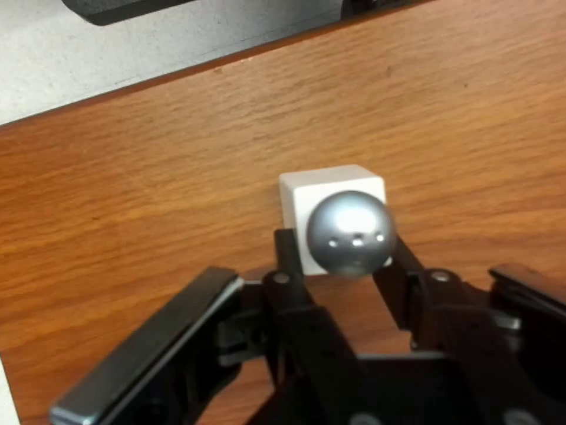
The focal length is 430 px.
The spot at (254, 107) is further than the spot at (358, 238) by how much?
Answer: 7.4 cm
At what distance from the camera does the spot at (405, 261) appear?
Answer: 14.4 cm
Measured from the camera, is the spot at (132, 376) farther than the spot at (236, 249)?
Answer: nope
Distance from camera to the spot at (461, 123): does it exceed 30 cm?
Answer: nope
